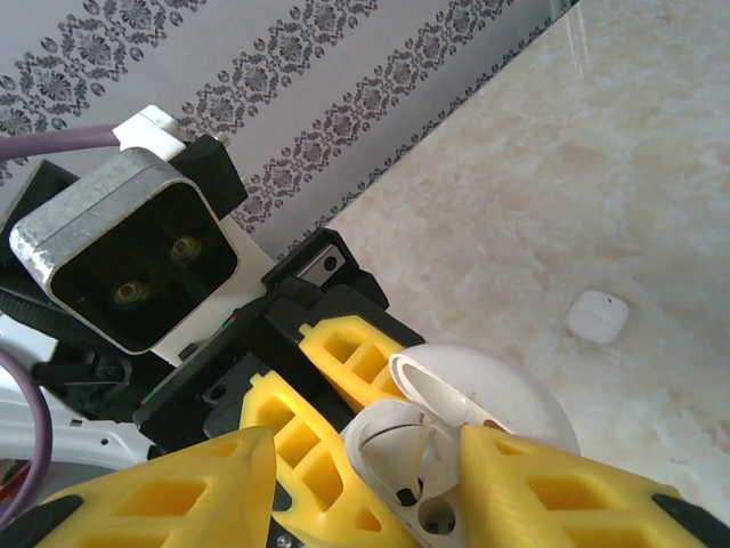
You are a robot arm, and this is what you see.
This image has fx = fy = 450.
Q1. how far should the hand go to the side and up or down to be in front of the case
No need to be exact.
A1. Right 3 centimetres, up 1 centimetre.

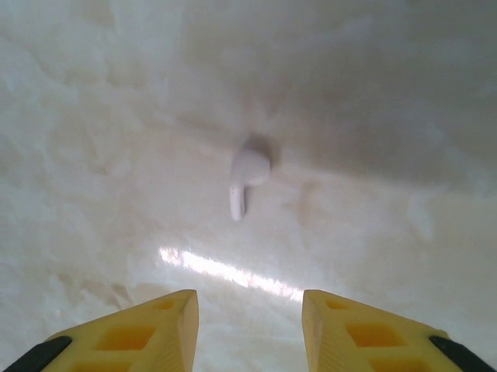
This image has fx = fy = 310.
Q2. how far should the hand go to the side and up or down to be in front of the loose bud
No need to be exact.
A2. Left 0 centimetres, up 2 centimetres.

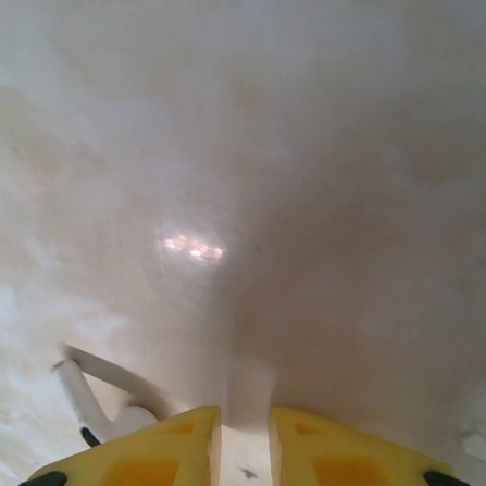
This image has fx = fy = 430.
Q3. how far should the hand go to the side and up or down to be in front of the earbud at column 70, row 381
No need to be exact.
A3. Left 4 centimetres, up 0 centimetres.

